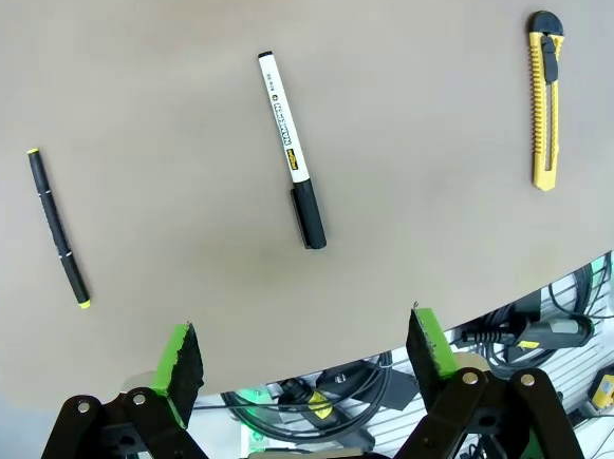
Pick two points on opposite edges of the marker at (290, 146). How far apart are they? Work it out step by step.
Physical span: about 13.5 cm
Edge pixels: (267, 52), (316, 248)
Apparent span = sqrt((316 - 267)^2 + (248 - 52)^2) = 202 px
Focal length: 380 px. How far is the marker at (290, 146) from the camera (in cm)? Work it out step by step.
Distance = focal length * physical span / apparent span = 380 * 13.5 / 202 = 25.4 cm
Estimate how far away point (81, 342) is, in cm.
30.0
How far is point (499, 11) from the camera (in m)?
0.224
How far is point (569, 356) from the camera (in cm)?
50.3
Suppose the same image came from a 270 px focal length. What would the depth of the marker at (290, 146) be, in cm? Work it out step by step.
Distance = focal length * physical span / apparent span = 270 * 13.5 / 202 = 18.0 cm
